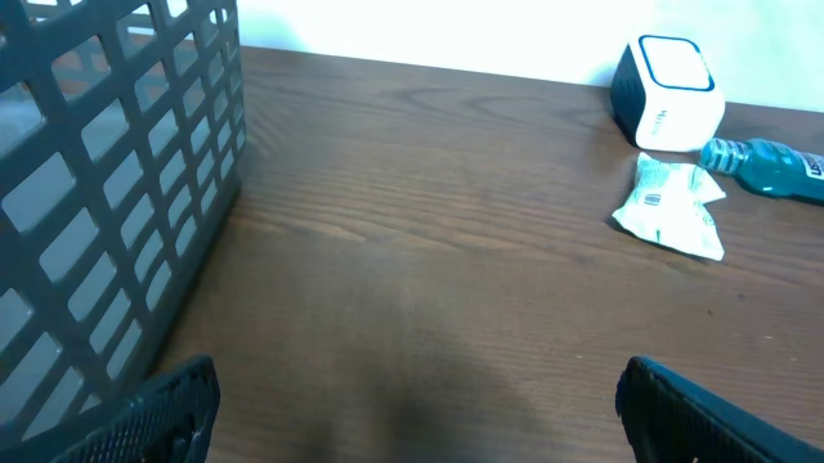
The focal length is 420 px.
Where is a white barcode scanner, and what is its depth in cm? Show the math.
Pixel: (664, 94)
Opposite edges: (610, 90), (722, 97)
Size in pixels = √((722 − 610)² + (97 − 90)²) = 112 px
Actual size ≈ 11.7 cm
Distance = focal length × actual size ÷ size in pixels = 420 × 11.7 ÷ 112 = 43.9 cm
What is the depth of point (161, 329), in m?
0.225
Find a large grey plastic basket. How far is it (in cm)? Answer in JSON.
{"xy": [124, 135], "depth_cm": 16.9}
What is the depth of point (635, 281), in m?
0.313
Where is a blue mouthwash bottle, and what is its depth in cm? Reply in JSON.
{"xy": [777, 171], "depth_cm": 39.6}
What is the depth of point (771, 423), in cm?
24.1
